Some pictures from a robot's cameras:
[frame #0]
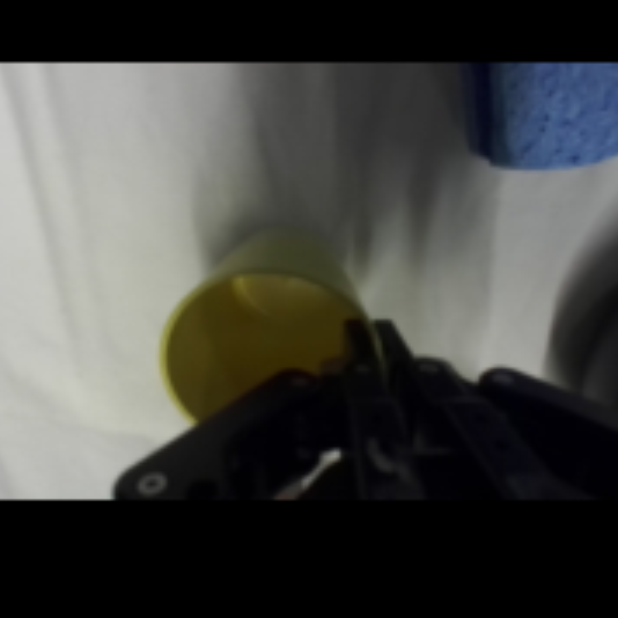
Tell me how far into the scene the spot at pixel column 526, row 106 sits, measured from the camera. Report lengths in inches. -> Roughly 5.9 inches from the viewpoint.
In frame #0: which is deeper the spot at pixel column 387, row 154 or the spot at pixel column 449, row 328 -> The spot at pixel column 449, row 328, it's more distant.
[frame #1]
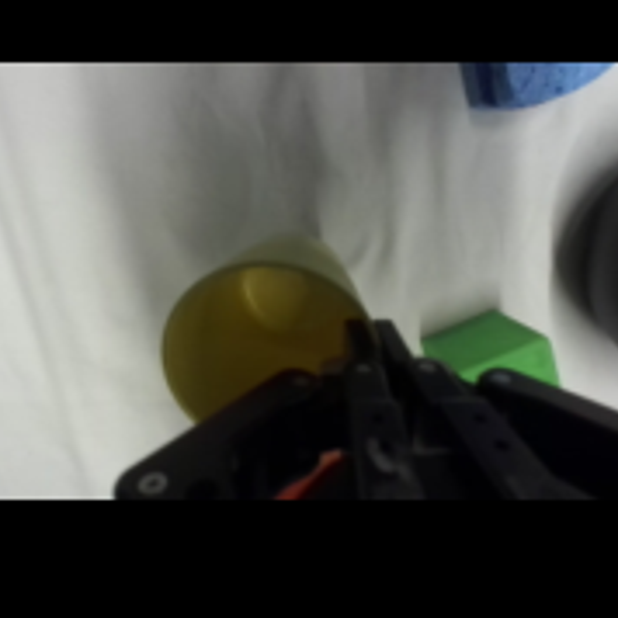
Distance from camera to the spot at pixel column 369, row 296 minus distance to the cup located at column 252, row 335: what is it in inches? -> by 2.5 inches
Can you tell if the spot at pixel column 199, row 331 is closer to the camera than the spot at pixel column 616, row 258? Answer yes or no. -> Yes.
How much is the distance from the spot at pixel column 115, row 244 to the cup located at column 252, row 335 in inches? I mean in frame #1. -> That's roughly 4.0 inches.
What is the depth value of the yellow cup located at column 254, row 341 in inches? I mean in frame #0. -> It's 7.9 inches away.
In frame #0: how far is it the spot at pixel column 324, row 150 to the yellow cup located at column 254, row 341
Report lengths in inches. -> It comes to 3.8 inches.
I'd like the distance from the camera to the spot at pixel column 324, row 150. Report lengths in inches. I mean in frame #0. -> Maybe 7.5 inches.
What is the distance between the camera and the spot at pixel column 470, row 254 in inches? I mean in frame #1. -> 10.6 inches or so.
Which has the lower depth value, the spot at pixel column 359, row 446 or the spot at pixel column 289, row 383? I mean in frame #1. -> Closer: the spot at pixel column 359, row 446
